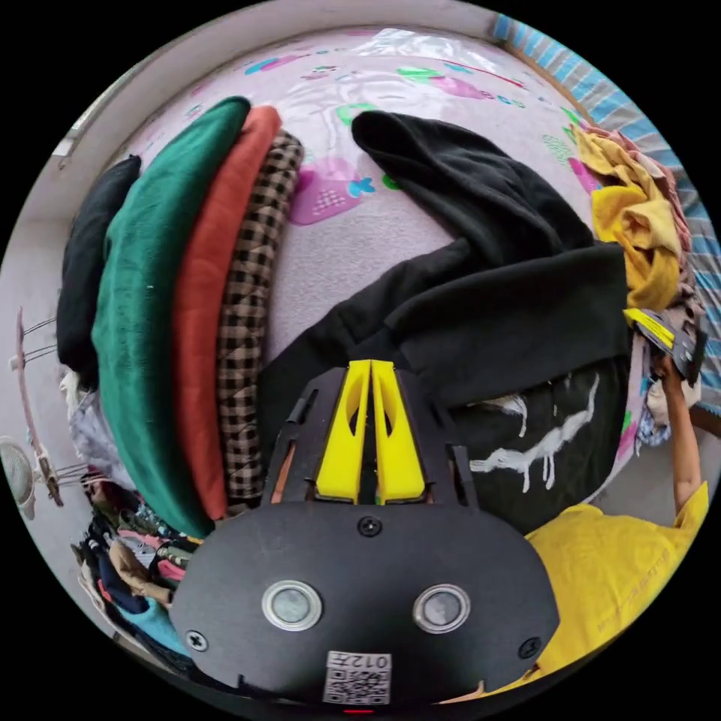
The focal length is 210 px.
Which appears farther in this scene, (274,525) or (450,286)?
(450,286)

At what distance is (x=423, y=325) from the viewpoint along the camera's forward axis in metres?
0.242

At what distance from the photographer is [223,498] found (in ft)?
0.710

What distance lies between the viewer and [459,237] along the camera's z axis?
0.232 meters

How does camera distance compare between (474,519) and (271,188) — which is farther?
(271,188)

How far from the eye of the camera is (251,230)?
191mm

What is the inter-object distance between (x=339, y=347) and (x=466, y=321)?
0.160 meters

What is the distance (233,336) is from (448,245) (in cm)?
28.8

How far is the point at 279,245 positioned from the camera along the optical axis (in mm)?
261

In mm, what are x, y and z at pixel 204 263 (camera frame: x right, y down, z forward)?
(-148, -96, 148)

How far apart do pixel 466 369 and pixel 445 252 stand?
0.504ft

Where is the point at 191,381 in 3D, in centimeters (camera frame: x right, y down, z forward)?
(-17.0, 1.3, 16.6)

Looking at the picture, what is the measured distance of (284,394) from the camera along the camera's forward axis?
263 millimetres

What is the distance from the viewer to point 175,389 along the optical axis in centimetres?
15.7

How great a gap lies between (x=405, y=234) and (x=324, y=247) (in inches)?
4.51

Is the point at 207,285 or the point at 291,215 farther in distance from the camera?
the point at 291,215

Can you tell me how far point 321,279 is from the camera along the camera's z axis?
271 millimetres

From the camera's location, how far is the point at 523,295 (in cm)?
21.6

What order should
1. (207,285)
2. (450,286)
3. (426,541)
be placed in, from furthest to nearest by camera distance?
(450,286), (207,285), (426,541)

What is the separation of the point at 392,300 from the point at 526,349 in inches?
7.83

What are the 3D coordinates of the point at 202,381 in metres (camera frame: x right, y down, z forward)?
(-0.166, 0.014, 0.178)

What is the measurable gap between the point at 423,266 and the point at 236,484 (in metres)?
0.394

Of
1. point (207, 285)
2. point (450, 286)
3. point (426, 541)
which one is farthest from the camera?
point (450, 286)
